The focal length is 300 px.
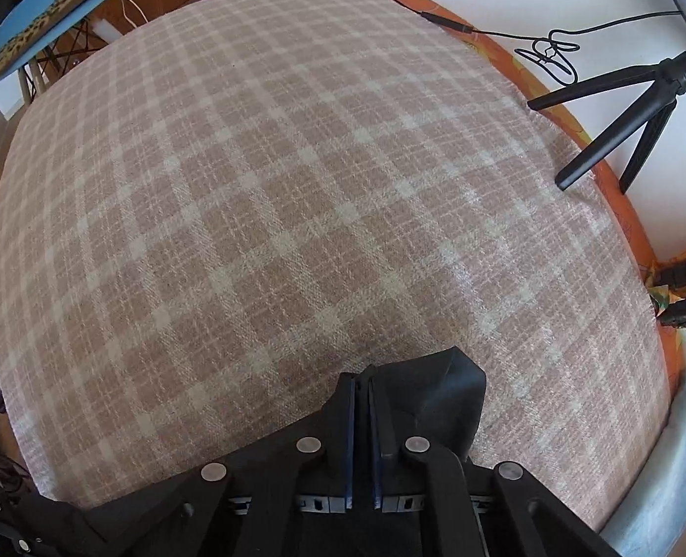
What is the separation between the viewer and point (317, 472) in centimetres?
6.4

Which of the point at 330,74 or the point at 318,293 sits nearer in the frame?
the point at 318,293

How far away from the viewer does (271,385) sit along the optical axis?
11.8 centimetres

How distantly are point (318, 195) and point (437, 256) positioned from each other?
0.212 feet

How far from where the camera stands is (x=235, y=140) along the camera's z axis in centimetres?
14.4

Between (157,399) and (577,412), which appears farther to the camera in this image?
(577,412)

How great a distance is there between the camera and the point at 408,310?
0.135m

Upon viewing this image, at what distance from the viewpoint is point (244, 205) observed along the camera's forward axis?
0.445 ft

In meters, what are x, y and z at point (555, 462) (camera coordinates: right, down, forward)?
(0.130, 0.110, 0.126)

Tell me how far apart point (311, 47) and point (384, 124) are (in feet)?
0.312

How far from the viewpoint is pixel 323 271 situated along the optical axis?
134 millimetres

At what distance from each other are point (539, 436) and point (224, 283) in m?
0.185

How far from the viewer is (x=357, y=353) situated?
12.7 cm

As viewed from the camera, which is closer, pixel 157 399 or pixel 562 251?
pixel 157 399

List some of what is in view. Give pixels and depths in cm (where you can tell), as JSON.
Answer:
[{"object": "blue chair", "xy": [24, 18]}, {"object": "cover", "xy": [254, 210], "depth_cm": 13.6}, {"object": "cable", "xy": [545, 53]}]

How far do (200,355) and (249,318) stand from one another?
0.089ft

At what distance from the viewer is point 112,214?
0.124 meters

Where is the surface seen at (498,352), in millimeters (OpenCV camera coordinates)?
(79, 37, 137)
